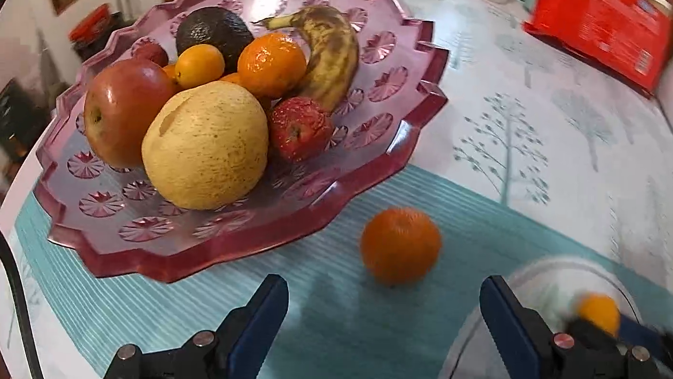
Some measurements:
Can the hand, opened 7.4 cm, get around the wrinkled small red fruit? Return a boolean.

true

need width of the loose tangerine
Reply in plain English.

A gripper closing on the loose tangerine needs an opening of about 4 cm.

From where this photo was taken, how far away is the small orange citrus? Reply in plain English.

The small orange citrus is at a depth of 15 cm.

